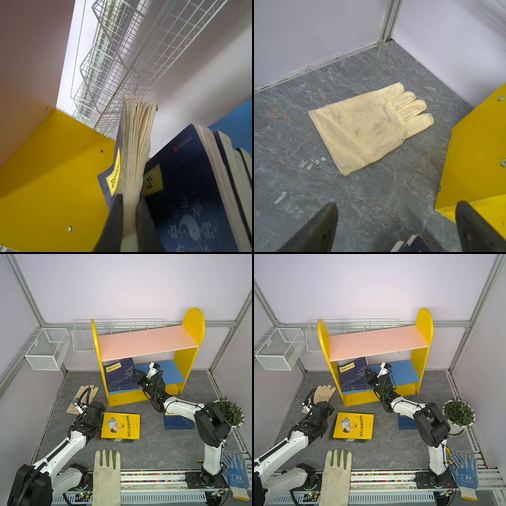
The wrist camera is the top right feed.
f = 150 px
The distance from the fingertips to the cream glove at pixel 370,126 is 20.8 centimeters.
